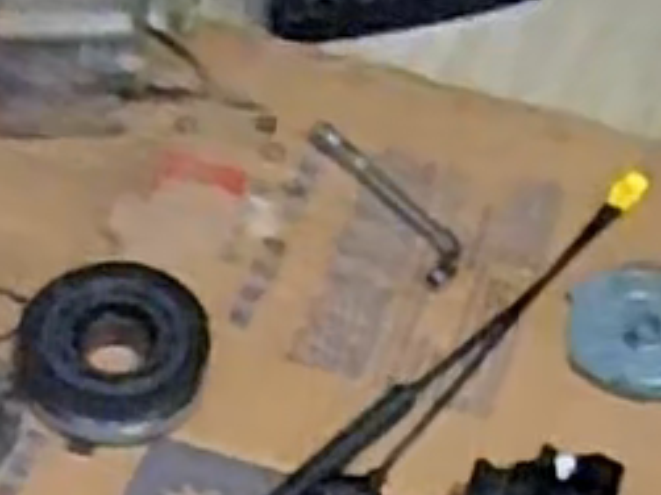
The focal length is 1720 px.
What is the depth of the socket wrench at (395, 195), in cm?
107.2
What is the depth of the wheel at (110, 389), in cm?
95.6
